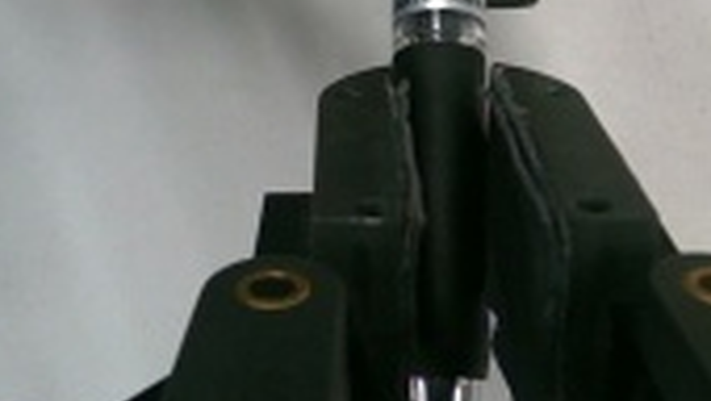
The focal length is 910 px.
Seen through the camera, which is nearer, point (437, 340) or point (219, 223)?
point (437, 340)

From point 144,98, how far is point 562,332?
13.7 centimetres

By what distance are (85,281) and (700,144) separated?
123mm

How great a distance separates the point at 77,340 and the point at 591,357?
0.440 ft

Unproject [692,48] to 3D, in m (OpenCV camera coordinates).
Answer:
(0.064, -0.029, 0.170)

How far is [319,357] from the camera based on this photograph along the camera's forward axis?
0.06 meters

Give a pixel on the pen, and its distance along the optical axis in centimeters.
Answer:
[441, 102], 9.2 centimeters

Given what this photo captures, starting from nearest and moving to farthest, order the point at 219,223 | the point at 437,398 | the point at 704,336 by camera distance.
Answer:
the point at 704,336, the point at 437,398, the point at 219,223

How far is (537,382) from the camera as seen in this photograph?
0.08 metres

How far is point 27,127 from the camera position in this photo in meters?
0.20

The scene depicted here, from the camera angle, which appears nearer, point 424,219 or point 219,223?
point 424,219

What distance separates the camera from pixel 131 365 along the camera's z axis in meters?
0.18

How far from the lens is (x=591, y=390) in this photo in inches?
3.02

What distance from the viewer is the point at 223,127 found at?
0.615 feet

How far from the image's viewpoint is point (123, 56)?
19.5 centimetres

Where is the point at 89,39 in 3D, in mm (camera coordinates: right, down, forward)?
(-58, -35, 197)

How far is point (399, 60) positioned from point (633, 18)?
0.312 ft

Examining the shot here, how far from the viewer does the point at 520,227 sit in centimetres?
8.3
